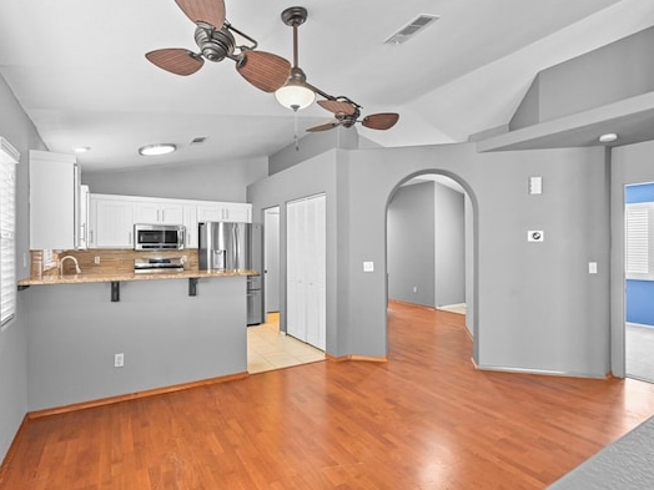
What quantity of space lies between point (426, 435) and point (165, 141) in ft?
13.7

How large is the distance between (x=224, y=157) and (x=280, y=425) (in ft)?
15.6

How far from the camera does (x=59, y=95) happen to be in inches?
115

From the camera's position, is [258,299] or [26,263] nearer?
[26,263]

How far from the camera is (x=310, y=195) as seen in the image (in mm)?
5326

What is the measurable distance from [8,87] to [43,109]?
0.51 meters

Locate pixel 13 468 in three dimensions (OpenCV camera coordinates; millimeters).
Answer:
(-1949, 1386, 2482)

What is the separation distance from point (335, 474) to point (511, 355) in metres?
2.73

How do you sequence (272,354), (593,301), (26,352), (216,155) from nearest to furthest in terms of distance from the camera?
1. (26,352)
2. (593,301)
3. (272,354)
4. (216,155)

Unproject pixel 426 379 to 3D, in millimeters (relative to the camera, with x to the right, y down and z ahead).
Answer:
(1013, 1377, 4118)

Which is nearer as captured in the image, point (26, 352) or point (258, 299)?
point (26, 352)

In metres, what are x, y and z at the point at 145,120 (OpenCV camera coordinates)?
(-1.73, -1.19, 3.78)

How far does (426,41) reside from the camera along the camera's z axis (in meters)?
3.02

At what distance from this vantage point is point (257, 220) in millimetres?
7104

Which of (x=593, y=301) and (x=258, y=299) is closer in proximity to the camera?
(x=593, y=301)

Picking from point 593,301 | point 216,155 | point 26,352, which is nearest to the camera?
point 26,352

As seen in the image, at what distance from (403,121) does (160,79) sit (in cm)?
323

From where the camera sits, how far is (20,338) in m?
2.97

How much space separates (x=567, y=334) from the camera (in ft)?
13.8

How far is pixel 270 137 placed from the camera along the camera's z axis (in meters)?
5.63

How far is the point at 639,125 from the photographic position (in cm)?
331

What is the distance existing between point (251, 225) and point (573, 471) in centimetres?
655

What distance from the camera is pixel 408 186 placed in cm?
902
